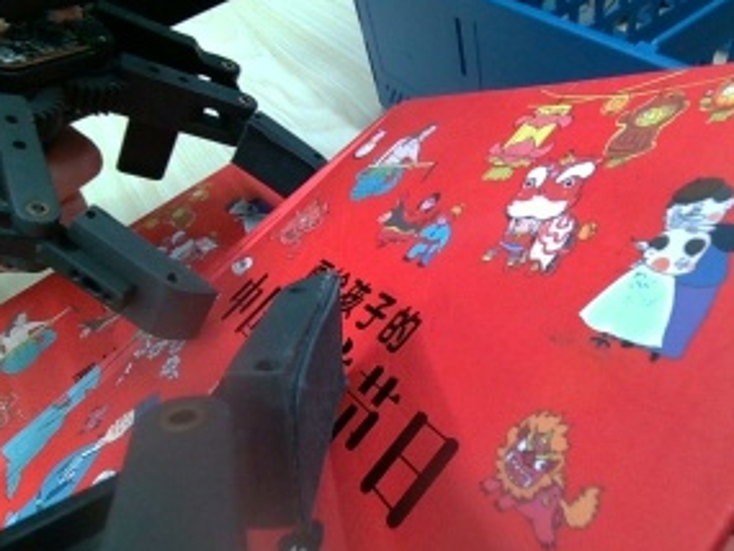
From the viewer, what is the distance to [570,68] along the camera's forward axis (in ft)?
0.584

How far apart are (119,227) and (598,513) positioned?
14.2cm

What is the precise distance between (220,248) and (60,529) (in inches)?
7.27

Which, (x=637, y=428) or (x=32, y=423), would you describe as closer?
(x=637, y=428)

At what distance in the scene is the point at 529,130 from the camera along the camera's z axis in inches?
5.16

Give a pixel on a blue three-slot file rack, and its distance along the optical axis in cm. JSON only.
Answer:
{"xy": [498, 42], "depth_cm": 20.2}

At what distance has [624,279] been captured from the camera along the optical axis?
7.8cm

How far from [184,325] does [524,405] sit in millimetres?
114

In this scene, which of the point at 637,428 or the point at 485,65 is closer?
the point at 637,428

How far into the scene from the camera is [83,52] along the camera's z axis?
19.5cm

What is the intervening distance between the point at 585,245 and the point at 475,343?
0.079 feet

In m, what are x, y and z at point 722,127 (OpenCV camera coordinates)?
(0.057, -0.024, 0.085)

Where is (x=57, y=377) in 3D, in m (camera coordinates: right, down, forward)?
(-0.115, 0.038, 0.221)

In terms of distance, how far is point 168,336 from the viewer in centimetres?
16.5

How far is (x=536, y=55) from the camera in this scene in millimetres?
188

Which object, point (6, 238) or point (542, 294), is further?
point (6, 238)

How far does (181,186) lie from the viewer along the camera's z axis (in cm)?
32.1

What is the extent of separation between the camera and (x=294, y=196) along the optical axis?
0.210m
